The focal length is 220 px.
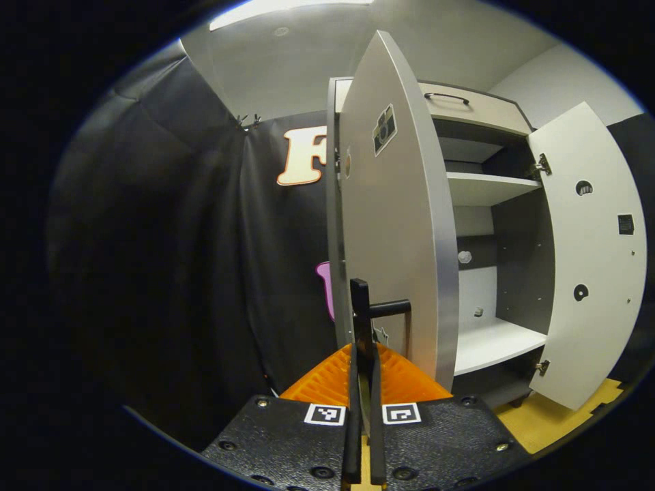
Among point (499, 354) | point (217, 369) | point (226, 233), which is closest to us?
point (499, 354)

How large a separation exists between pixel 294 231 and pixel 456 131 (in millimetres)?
623

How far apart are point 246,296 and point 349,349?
0.765 metres

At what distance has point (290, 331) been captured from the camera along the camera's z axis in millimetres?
777

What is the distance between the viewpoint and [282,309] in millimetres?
779

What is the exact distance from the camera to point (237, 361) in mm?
629

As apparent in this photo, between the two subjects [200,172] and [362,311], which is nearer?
[362,311]

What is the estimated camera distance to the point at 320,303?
0.766 m

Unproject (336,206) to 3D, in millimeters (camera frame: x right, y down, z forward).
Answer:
(12, -68, 330)

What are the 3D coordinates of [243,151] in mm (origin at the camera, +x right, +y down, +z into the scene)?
(-384, -459, 822)

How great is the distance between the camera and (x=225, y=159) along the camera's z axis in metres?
0.688

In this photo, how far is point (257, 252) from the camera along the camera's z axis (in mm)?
792

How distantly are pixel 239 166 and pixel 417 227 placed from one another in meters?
0.886

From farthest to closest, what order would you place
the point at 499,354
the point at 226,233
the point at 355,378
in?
the point at 226,233, the point at 499,354, the point at 355,378

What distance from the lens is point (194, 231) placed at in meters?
0.539

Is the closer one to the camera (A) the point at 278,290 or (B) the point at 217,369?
(B) the point at 217,369

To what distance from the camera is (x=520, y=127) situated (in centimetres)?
29.4

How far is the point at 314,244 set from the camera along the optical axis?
2.530 feet

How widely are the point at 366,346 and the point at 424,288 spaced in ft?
0.167

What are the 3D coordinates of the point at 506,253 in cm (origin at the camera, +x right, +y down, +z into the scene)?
(54.2, 2.5, 50.2)

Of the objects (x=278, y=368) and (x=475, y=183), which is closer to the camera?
(x=475, y=183)

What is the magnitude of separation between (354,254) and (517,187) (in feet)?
1.462
